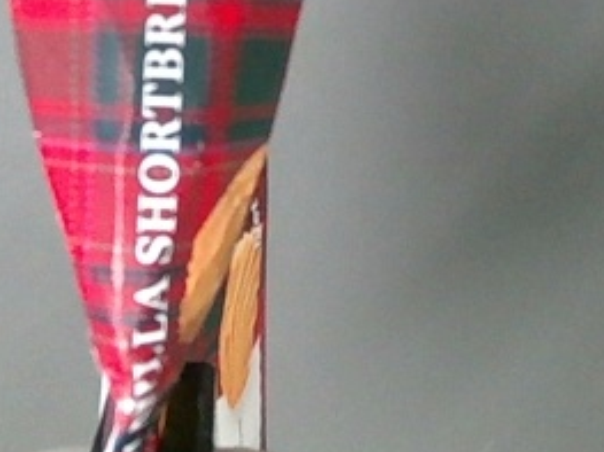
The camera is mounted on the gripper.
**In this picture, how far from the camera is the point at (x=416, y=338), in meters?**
0.586 meters

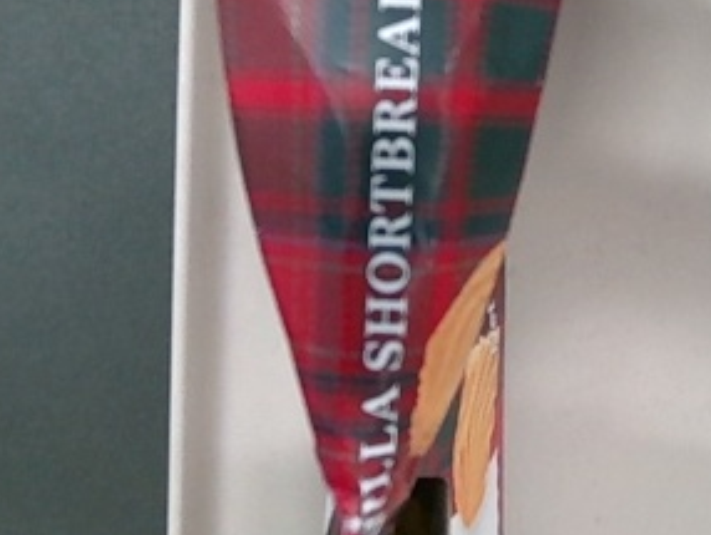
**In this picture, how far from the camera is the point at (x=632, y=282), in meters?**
0.217 meters

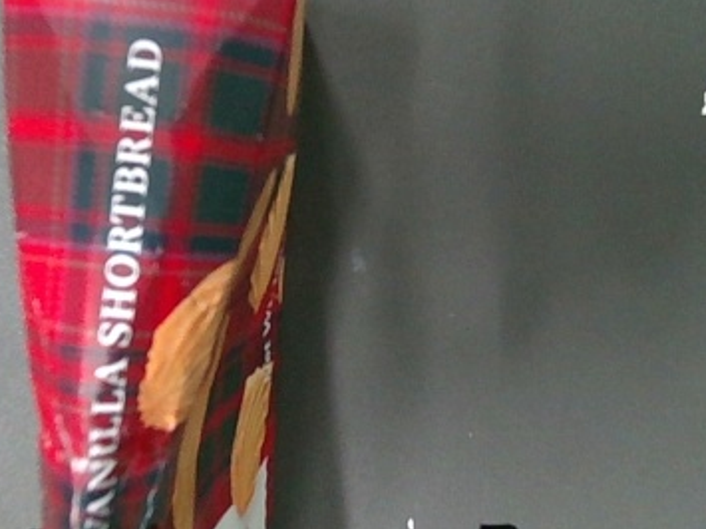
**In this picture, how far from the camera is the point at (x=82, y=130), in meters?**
0.095 meters

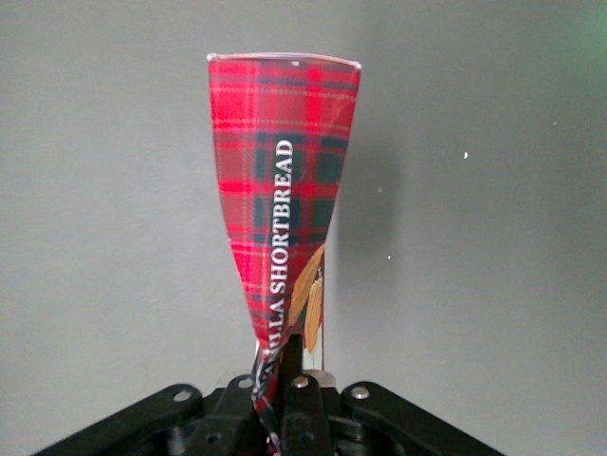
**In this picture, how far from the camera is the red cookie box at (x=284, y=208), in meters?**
0.098 meters

